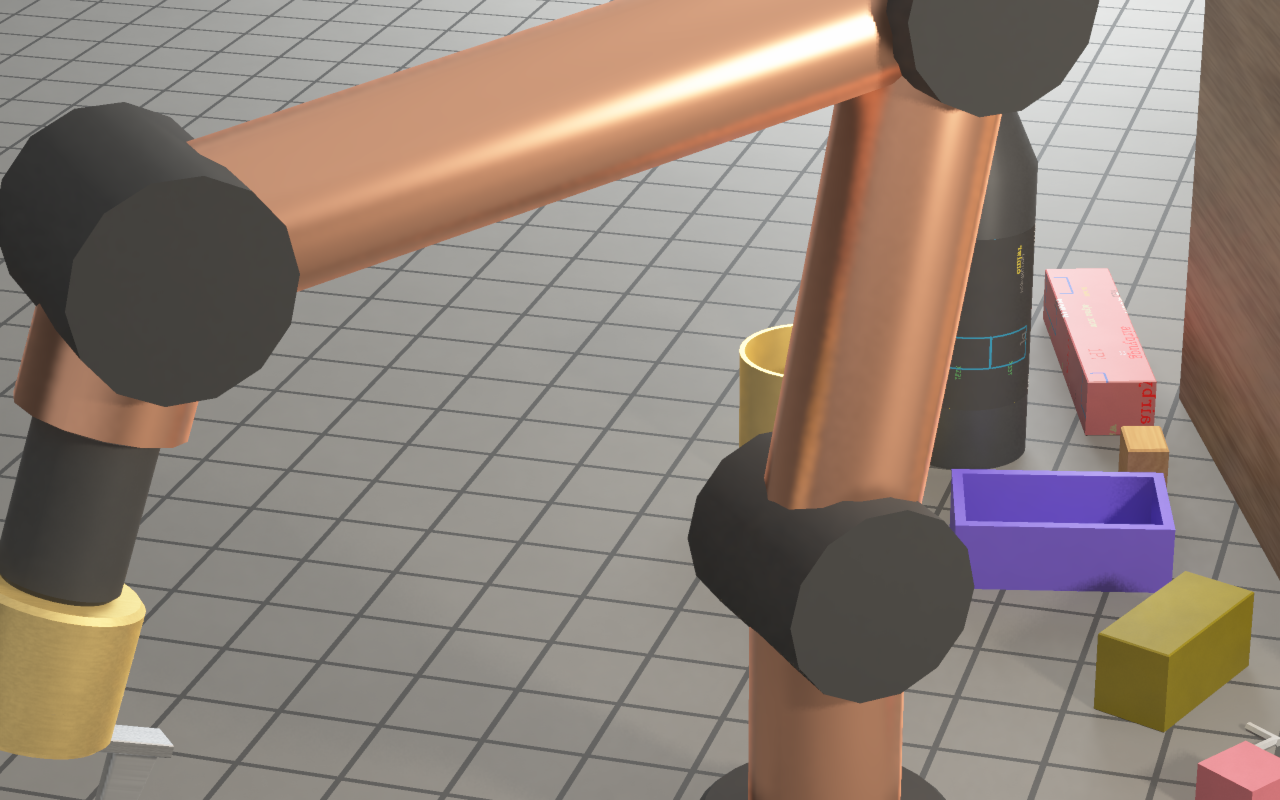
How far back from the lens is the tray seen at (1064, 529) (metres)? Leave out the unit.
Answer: 1.76
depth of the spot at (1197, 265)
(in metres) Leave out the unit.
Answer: 1.96
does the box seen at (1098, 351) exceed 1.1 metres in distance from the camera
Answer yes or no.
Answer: Yes.
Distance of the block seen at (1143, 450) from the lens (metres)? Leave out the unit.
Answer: 1.87
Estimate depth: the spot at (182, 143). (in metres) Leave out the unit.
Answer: 1.24
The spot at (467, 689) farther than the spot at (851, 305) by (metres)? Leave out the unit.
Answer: 0.31
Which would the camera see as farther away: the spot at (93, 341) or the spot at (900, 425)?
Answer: spot at (900, 425)
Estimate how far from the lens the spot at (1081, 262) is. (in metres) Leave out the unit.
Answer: 2.24
